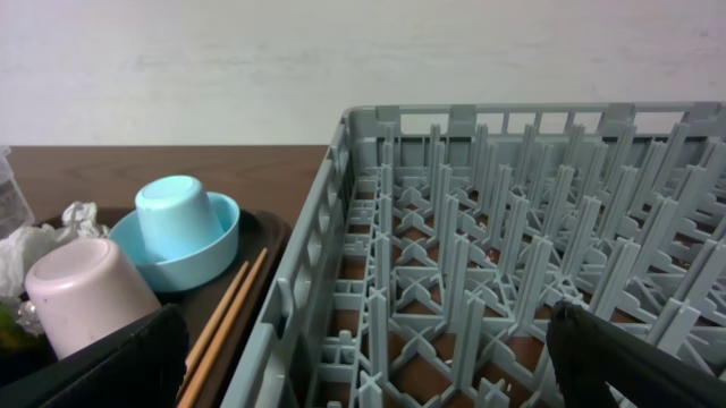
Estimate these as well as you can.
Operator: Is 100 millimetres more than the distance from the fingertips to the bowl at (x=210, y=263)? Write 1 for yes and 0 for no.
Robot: 0
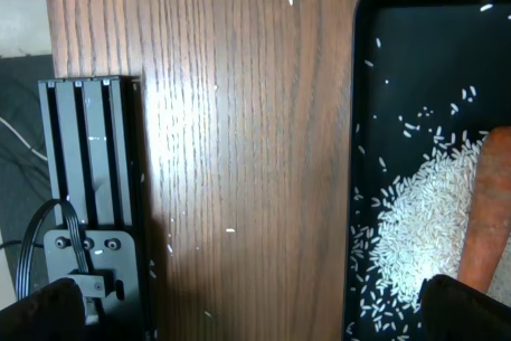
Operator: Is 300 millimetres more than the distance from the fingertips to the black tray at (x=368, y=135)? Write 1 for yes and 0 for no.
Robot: 1
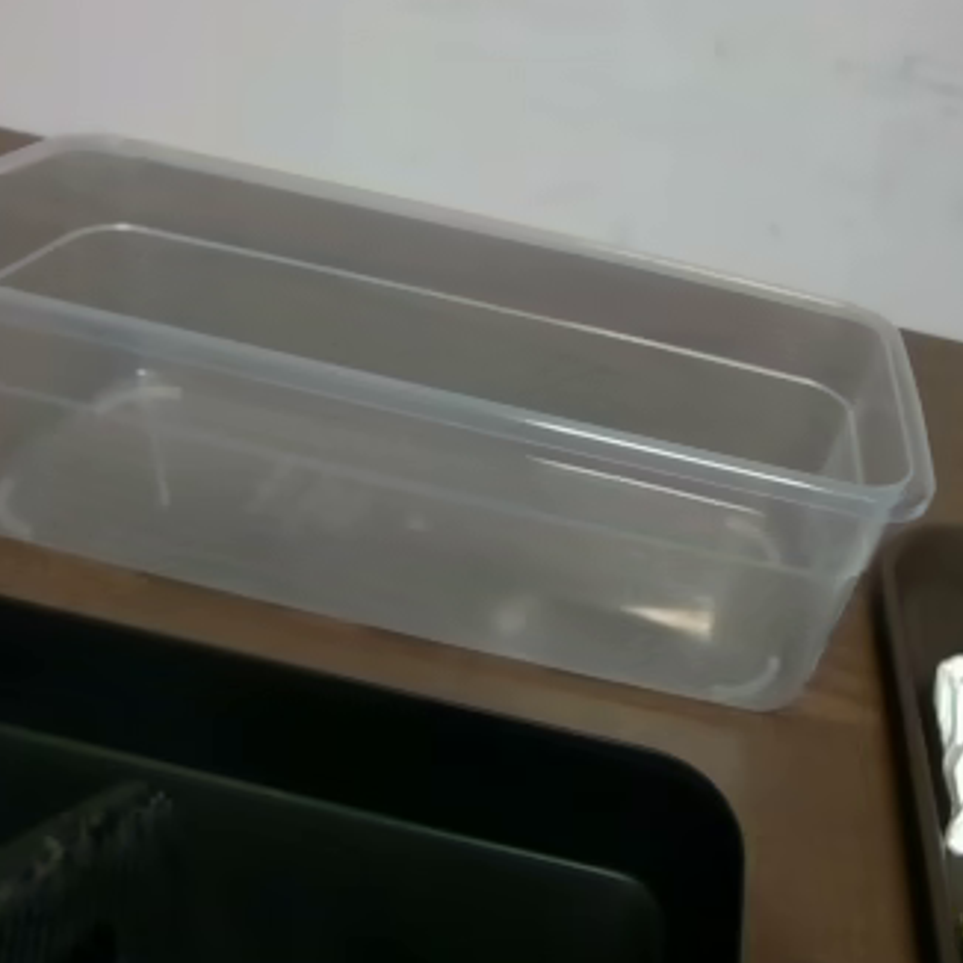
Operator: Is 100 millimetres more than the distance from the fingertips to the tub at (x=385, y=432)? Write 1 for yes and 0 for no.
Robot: 0
